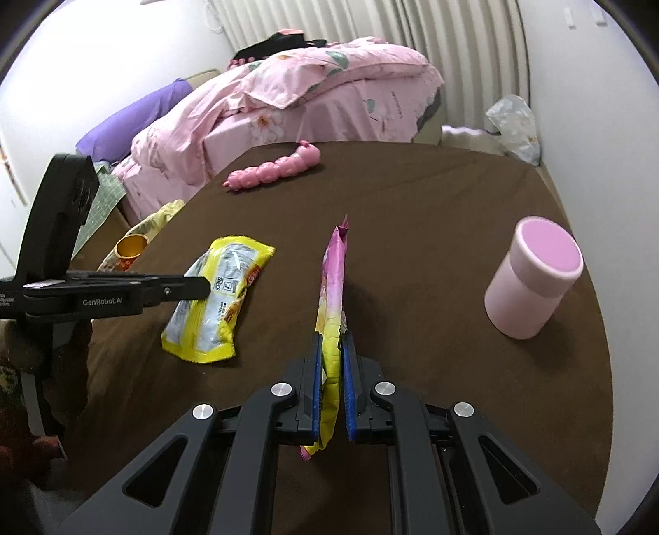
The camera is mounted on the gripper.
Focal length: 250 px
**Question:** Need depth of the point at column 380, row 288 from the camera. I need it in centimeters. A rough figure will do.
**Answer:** Roughly 19 cm from the viewpoint.

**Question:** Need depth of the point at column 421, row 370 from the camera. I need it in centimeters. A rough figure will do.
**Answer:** Roughly 14 cm from the viewpoint.

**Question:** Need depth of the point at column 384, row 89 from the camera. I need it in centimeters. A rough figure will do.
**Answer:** Roughly 53 cm from the viewpoint.

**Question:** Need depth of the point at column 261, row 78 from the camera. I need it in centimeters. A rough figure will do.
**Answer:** Roughly 38 cm from the viewpoint.

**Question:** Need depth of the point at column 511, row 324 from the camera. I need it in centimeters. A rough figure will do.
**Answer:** Roughly 13 cm from the viewpoint.

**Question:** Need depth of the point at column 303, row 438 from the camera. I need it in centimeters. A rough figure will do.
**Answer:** Roughly 7 cm from the viewpoint.

